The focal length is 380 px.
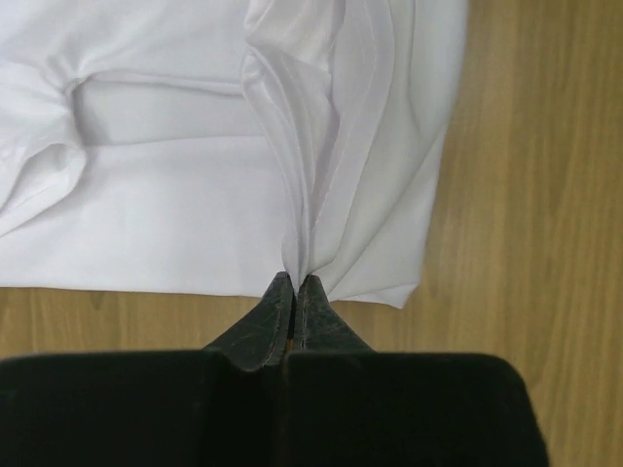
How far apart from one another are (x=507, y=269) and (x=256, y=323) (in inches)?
7.79

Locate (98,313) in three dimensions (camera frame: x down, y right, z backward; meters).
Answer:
(0.048, -0.139, -0.244)

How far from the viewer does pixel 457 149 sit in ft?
0.748

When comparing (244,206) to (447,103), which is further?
(244,206)

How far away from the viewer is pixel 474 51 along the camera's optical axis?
0.220 metres

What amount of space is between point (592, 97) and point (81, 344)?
353 millimetres

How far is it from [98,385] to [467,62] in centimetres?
24.6

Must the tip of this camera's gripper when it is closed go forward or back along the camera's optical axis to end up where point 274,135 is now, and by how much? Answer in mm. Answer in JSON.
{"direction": "forward", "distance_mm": 51}

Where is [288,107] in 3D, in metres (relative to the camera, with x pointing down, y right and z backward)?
(-0.064, -0.012, -0.184)

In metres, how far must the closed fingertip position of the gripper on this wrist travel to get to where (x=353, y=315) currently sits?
0.104

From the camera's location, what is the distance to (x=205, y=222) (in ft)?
0.766

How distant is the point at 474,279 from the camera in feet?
0.783

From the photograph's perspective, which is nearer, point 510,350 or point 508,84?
point 508,84

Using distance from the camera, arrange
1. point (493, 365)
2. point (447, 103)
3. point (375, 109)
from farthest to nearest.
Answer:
point (447, 103) > point (375, 109) > point (493, 365)

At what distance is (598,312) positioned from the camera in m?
0.241

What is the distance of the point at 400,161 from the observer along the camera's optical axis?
0.628 ft

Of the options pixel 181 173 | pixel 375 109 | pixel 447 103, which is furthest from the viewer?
pixel 181 173

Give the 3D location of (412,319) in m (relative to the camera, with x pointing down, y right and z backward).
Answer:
(0.051, 0.063, -0.243)

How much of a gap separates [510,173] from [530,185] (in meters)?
0.014

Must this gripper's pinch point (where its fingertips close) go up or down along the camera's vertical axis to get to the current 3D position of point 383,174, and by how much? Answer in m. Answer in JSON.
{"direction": "up", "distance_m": 0.048}

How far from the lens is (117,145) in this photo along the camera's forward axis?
0.750 feet

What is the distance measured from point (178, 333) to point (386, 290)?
0.136m

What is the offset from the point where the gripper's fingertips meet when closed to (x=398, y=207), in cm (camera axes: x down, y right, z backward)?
(-3.4, 5.4, -6.6)

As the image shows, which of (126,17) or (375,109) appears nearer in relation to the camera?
(375,109)

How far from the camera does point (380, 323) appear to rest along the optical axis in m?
0.243

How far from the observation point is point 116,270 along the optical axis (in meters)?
0.240

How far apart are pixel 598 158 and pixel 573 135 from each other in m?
0.021
